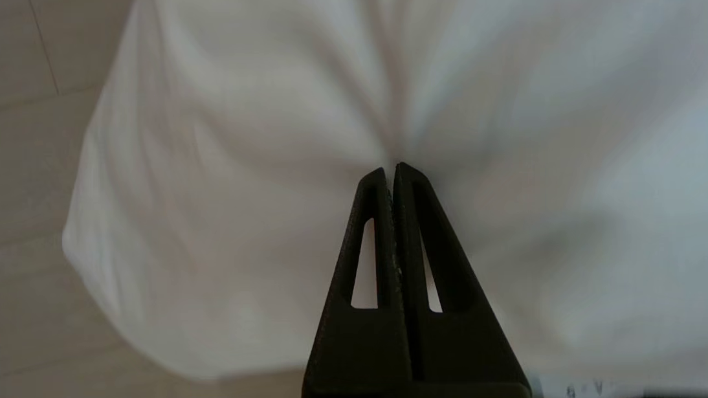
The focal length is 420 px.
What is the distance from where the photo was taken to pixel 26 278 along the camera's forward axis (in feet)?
2.022

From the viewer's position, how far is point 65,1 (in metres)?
0.599

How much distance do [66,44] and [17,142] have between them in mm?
159

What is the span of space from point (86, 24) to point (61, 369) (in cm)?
51.5

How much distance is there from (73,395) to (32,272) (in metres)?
0.198

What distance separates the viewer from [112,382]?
0.637 meters

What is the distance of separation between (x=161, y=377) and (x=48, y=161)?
0.366 m

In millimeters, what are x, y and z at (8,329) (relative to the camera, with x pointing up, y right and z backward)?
(-195, -515, -621)

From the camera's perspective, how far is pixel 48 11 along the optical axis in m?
0.598

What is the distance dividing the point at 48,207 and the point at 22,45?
23.4cm

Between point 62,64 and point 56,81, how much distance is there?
2.7 centimetres

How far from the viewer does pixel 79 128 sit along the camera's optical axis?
626mm

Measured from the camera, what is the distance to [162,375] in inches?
25.79

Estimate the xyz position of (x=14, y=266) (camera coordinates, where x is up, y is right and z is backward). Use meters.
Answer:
(-0.100, -0.501, -0.614)

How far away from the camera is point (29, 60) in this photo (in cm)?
59.8

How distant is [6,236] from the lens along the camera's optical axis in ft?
2.001

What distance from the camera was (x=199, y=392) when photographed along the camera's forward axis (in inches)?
25.60

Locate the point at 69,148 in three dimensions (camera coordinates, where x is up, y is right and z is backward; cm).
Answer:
(7.3, -41.4, -60.8)
